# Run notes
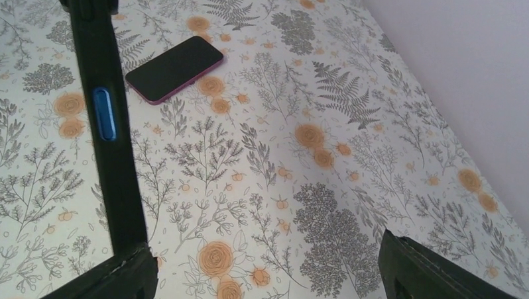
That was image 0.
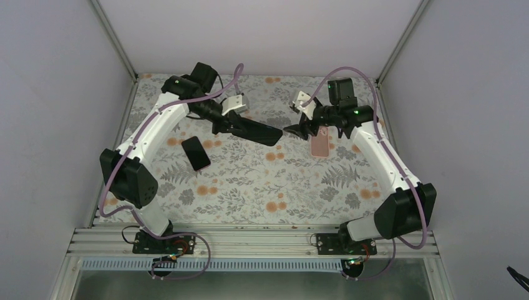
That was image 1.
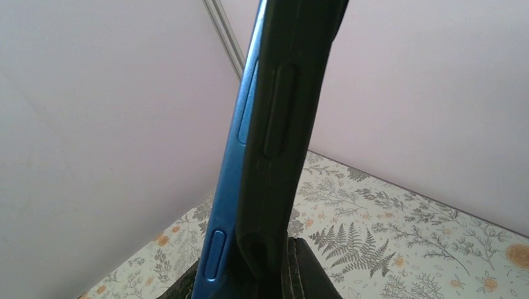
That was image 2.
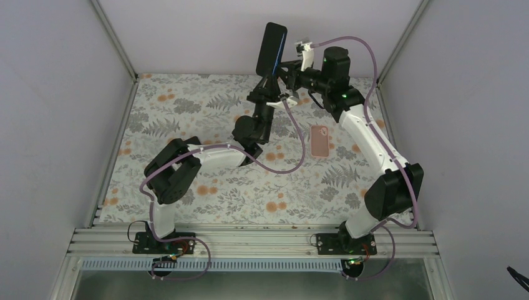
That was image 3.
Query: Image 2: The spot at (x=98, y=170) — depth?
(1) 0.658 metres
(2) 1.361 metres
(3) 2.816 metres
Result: 1
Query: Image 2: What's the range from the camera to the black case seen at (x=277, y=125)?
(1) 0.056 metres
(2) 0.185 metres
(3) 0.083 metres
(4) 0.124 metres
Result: 1
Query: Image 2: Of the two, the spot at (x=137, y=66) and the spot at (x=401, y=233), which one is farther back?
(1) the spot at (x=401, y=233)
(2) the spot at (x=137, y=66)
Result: 2
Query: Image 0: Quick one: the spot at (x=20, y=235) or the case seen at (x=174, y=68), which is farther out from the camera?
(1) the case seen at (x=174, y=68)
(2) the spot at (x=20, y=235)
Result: 1
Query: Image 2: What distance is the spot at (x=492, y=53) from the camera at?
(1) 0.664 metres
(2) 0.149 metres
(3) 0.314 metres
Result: 3
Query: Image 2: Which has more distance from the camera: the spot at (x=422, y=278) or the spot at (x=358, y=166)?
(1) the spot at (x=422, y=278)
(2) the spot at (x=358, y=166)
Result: 2
